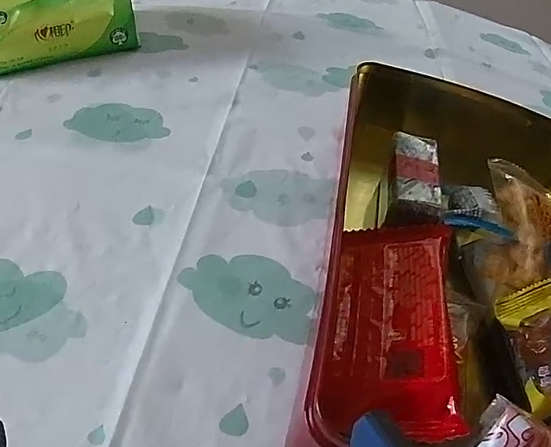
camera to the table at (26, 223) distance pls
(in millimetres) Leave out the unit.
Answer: 235
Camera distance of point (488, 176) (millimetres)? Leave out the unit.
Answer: 308
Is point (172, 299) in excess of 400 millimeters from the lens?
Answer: No
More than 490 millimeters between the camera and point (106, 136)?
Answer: No
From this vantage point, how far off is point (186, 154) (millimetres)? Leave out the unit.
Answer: 285
